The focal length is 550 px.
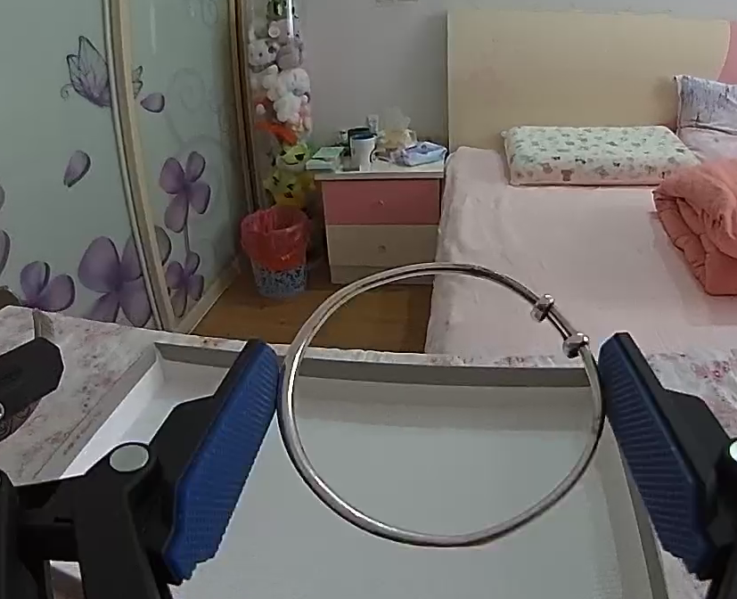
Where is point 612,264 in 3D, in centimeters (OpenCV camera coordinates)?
(56.9, -7.0, 120.0)

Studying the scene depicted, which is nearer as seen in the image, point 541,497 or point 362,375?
point 541,497

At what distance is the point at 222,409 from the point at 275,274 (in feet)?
6.594

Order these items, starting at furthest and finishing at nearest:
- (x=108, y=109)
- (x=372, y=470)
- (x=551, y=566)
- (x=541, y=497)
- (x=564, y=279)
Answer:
(x=108, y=109), (x=564, y=279), (x=372, y=470), (x=541, y=497), (x=551, y=566)

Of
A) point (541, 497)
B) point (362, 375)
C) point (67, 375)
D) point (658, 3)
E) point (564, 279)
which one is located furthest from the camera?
point (658, 3)

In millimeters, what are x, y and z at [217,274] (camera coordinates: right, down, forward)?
(-607, -84, 2150)

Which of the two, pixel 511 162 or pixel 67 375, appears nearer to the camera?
pixel 67 375

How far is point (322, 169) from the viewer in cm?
202.5

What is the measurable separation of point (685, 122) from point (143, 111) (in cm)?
197.6

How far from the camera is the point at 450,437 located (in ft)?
1.142

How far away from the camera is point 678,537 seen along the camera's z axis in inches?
2.65

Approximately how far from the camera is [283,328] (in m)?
1.931

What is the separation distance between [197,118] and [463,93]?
103.8 cm

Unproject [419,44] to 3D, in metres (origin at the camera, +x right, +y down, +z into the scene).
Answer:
(0.190, -1.022, 2.040)

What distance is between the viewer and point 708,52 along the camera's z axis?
1.743m

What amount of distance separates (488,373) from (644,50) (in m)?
2.026

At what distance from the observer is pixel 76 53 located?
48.37 inches

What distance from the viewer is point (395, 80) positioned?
2126 mm

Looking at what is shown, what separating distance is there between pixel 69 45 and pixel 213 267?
1075 millimetres

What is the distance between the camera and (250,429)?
0.102 metres

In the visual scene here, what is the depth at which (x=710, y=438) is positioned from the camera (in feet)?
0.242

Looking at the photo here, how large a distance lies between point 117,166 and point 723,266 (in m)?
1.625

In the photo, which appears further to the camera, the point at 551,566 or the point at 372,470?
the point at 372,470
